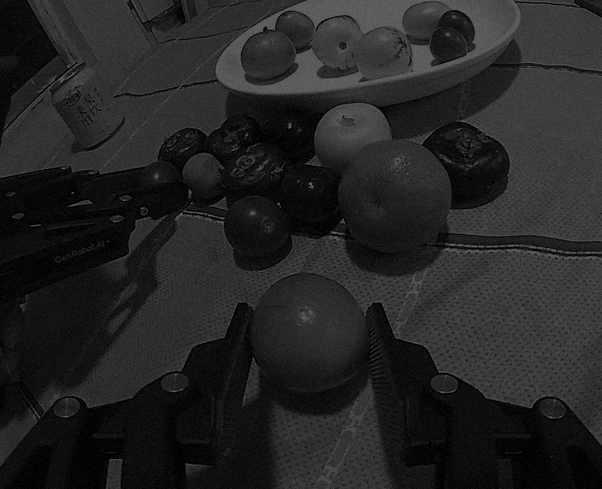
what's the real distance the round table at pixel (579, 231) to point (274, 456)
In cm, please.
distance from the round table at pixel (579, 231) to point (274, 456) is roughly 15.6 cm
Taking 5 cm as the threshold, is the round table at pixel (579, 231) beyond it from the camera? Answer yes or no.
Yes
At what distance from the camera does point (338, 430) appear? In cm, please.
Seen from the camera, point (338, 430) lies at a depth of 11.9 cm.
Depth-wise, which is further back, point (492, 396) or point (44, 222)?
When point (492, 396) and point (44, 222) are compared by camera distance, the farther is point (44, 222).
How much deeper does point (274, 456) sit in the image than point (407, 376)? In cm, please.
Along the optical axis, point (274, 456) lies beyond point (407, 376) by 3.7 cm.
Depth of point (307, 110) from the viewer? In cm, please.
Point (307, 110) sits 21.6 cm from the camera.
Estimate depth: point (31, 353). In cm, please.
Point (31, 353) appears at a camera distance of 19.8 cm.
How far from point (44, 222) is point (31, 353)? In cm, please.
Going straight from point (31, 353) to point (44, 222) covers 11.4 cm.
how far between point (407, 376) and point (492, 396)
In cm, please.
Measured in 3D, the distance from point (407, 376) to point (492, 396) is 5.1 cm.
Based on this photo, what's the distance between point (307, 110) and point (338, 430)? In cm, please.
Measured in 3D, the distance from point (307, 110) to point (338, 430) is 17.7 cm.
